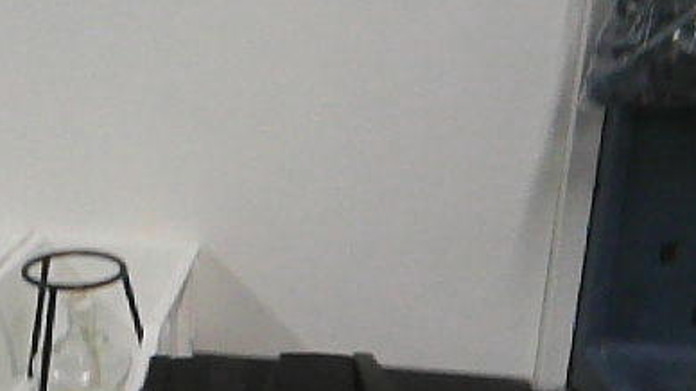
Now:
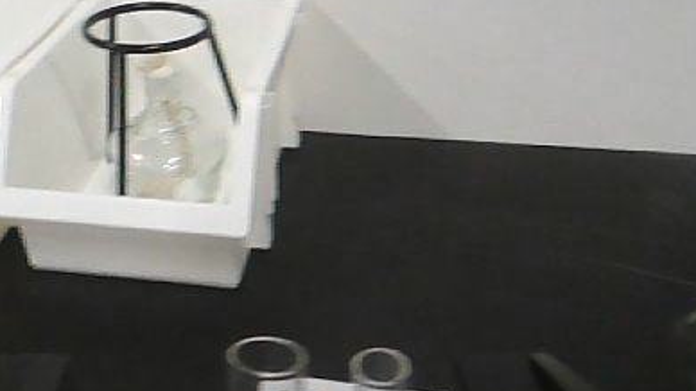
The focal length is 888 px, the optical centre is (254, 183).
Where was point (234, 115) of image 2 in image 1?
[138, 340]
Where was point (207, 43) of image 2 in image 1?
[121, 283]
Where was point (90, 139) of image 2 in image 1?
[16, 358]
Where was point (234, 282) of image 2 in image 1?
out of view
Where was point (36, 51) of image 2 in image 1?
out of view
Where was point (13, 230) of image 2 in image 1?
out of view
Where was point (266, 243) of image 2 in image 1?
out of view
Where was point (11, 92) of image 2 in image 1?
out of view
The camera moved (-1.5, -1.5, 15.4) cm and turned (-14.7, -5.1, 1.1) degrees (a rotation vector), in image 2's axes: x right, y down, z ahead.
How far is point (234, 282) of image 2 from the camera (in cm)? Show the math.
Match in image 1: out of view, so can't triangulate
Depth ≈ 51.9 cm
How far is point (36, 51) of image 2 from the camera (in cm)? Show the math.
Match in image 1: out of view, so can't triangulate
Depth ≈ 55.8 cm
